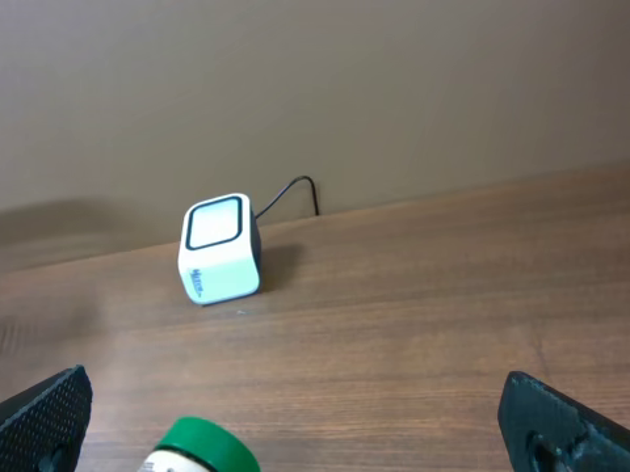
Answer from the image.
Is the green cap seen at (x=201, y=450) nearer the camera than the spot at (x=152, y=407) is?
yep

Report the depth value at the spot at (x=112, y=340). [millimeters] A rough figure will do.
480 millimetres

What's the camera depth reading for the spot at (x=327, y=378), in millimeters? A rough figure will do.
348 millimetres

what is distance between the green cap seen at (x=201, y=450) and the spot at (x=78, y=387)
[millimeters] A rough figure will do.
171 millimetres

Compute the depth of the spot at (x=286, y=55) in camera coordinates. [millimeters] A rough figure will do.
541 millimetres

